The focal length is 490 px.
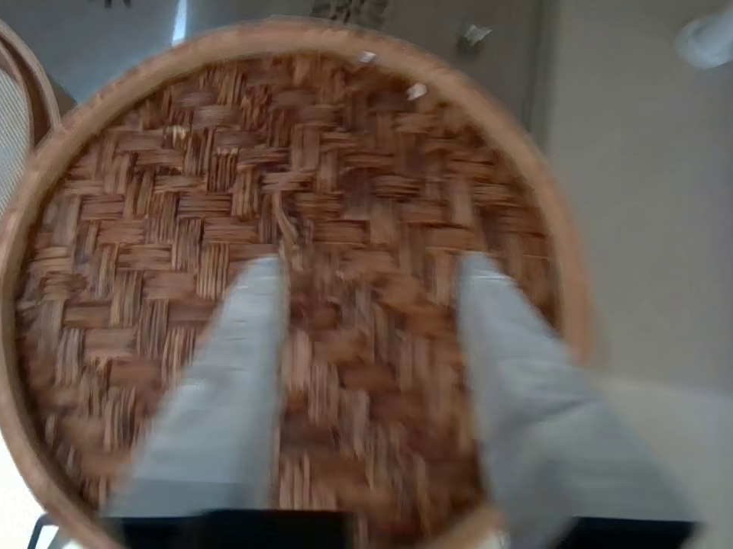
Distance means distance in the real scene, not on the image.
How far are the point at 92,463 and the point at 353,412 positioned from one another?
121 millimetres

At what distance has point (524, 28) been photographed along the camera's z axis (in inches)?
22.69

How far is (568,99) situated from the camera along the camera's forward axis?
555 mm

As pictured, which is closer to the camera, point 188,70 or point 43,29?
point 188,70

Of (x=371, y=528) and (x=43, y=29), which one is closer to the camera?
(x=371, y=528)

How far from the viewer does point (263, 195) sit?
249 mm

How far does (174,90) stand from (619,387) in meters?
0.453

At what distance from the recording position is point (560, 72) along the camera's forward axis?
22.18 inches

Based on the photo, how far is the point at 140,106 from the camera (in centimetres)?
25.9

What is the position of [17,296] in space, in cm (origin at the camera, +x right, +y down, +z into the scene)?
(-17.3, 1.1, 23.1)

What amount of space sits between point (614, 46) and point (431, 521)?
56.6cm

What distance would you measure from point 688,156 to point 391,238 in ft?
1.479

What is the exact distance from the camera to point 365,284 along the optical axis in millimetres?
238

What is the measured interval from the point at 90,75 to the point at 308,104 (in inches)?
14.69

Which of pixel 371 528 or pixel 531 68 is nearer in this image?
pixel 371 528

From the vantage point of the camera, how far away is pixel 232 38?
0.258 metres

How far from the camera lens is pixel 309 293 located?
23.6cm

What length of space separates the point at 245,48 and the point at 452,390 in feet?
0.678

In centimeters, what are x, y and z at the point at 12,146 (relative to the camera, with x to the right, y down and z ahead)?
(-22.5, -8.1, 29.6)

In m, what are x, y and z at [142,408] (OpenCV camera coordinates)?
(-0.103, 0.062, 0.219)

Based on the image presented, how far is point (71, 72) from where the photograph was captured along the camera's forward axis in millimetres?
501
